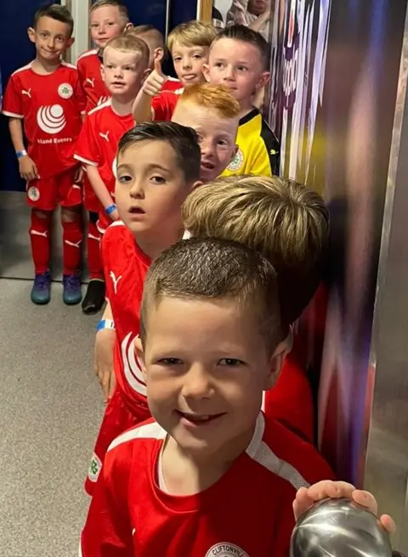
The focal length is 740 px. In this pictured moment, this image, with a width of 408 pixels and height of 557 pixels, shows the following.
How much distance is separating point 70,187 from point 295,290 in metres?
3.10

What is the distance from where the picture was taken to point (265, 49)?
2.59 meters

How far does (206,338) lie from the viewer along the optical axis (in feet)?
2.60

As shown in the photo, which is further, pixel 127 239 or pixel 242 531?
pixel 127 239

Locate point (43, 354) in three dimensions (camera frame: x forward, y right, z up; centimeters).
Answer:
(338, -73, -35)

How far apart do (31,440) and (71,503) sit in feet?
1.40

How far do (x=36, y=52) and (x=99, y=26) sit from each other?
1.29 ft

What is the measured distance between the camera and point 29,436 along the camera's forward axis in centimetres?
271

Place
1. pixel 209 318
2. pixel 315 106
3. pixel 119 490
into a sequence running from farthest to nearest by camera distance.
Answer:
1. pixel 315 106
2. pixel 119 490
3. pixel 209 318

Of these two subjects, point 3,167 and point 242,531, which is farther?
point 3,167

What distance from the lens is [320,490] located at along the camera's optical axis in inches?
25.5

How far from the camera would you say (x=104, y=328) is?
1750 millimetres

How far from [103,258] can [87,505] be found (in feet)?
3.18

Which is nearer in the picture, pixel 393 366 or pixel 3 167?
pixel 393 366

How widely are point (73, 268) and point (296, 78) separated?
2.33 metres

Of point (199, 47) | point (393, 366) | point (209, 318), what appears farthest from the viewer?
point (199, 47)

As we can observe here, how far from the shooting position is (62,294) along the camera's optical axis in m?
4.16

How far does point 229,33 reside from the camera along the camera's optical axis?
2.49 m

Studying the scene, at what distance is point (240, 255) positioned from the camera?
2.87ft

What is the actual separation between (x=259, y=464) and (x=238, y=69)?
5.63ft

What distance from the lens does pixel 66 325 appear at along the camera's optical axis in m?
3.74

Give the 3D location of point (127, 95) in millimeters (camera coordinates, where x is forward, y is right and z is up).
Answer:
(3432, -352, 848)

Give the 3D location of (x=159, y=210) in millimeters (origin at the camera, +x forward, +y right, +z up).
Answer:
(1482, -89, 135)
